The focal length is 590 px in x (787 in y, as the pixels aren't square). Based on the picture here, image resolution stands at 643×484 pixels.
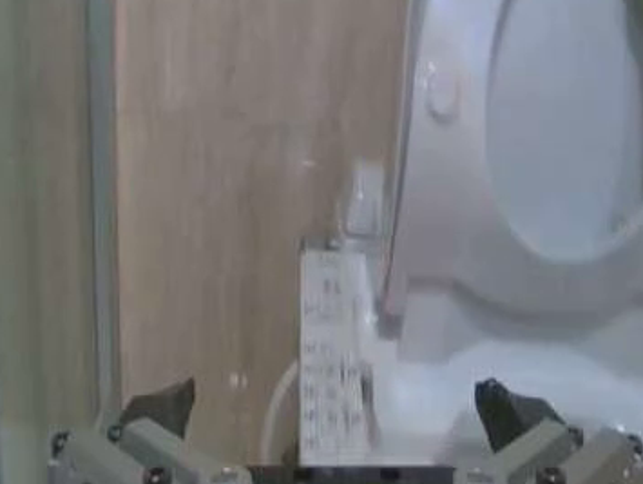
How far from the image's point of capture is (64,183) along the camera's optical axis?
2.798 ft

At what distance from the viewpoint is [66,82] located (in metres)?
0.825

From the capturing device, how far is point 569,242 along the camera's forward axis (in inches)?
27.85

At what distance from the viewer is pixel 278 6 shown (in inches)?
35.89

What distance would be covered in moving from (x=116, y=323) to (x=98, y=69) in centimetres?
32.7

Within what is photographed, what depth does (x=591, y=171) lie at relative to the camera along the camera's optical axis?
0.695 m

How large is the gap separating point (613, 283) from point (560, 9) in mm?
242

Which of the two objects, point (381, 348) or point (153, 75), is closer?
point (381, 348)

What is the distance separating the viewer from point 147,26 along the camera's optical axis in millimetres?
912

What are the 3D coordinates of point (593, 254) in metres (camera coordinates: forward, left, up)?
(0.661, -0.302, -0.010)

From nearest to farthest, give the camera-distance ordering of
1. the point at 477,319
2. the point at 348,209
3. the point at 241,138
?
1. the point at 477,319
2. the point at 348,209
3. the point at 241,138

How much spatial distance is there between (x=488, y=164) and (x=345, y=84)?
37.4cm

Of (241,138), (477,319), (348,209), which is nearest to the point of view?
(477,319)

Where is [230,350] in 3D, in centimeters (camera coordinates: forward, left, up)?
(103.5, 16.3, -14.2)

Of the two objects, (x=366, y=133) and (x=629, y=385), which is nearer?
(x=629, y=385)

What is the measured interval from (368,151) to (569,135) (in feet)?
1.187

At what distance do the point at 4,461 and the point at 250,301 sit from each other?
0.439 metres

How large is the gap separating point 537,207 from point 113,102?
2.133 feet

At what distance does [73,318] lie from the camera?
3.106 ft

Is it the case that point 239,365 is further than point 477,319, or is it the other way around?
point 239,365

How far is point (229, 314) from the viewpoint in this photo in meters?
1.019

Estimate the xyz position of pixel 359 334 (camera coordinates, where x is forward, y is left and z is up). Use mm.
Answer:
(694, -42, -81)

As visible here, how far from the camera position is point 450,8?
620 mm
